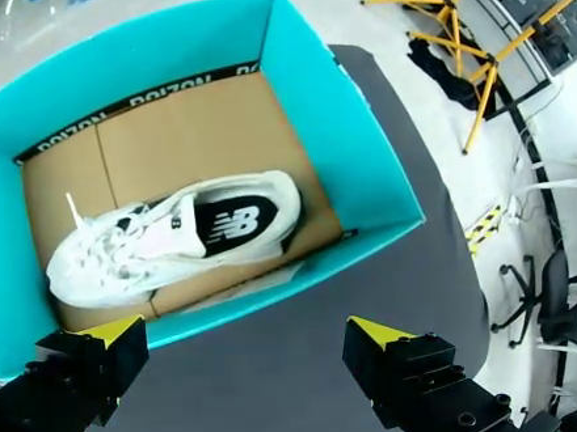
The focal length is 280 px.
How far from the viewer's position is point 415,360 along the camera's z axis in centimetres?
6.9

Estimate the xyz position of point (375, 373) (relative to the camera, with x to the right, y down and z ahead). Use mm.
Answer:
(32, 54, 82)

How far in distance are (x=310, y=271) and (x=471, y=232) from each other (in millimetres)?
1639

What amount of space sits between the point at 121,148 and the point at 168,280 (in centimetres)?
20.5

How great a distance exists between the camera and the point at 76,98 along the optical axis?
0.24 metres

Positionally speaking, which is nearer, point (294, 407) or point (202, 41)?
point (202, 41)

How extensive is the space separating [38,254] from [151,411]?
25.9 centimetres

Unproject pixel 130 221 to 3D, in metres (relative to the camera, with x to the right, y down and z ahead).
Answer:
(-0.140, 0.005, 0.220)

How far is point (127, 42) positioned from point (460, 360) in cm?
68.5

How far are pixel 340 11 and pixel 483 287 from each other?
203.2 centimetres

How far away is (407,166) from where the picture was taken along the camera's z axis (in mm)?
415

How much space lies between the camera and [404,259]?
15.17 inches

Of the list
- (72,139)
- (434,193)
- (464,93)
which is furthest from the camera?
(464,93)

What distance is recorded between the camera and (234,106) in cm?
35.5

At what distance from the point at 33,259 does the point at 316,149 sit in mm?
393

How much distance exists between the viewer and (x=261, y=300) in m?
0.18

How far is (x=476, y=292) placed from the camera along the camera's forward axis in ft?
1.38

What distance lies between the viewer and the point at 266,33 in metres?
0.30

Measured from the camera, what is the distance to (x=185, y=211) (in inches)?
8.12

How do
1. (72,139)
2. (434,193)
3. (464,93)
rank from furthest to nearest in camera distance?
1. (464,93)
2. (434,193)
3. (72,139)

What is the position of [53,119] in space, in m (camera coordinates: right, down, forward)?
(-0.287, -0.126, 0.239)

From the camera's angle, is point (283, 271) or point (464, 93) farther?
point (464, 93)
